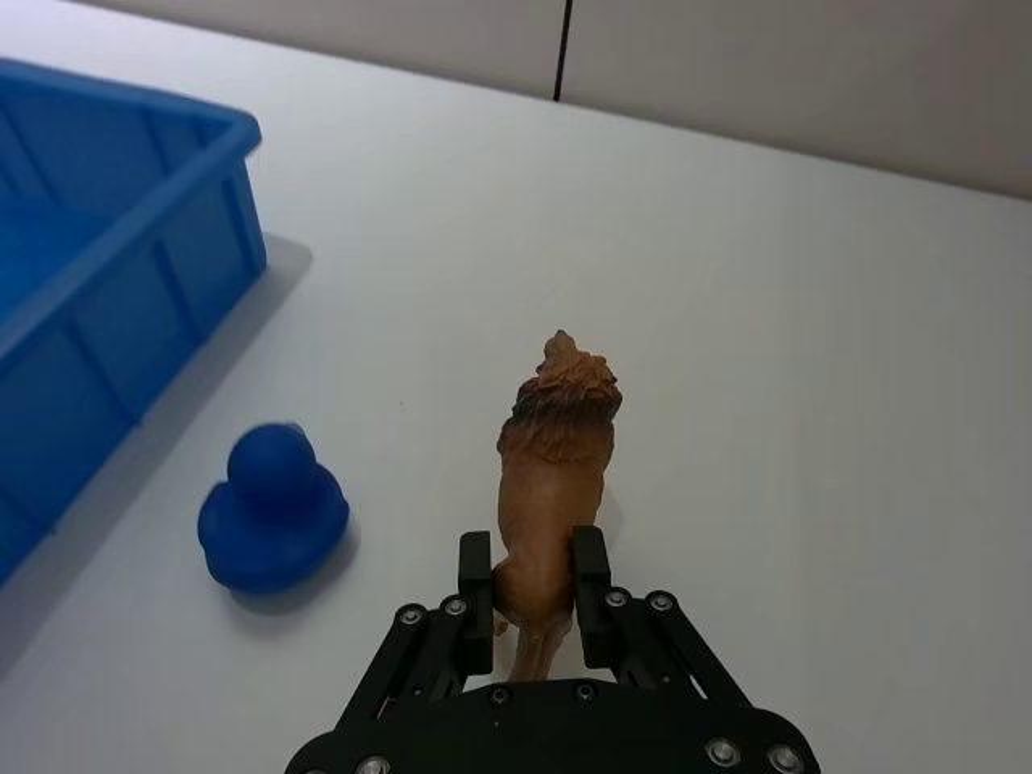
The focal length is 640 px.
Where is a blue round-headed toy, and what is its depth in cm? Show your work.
Pixel: (270, 523)
Opposite edges: (235, 589), (311, 447)
Size in pixels = sqrt((311 - 235)^2 + (589 - 447)^2) = 161 px
Real size ≈ 4.8 cm
Depth = focal length * real size / size in pixels = 640 * 4.8 / 161 = 19.1 cm
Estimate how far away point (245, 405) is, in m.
0.260
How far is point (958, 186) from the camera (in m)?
0.412
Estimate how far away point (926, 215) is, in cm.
38.9
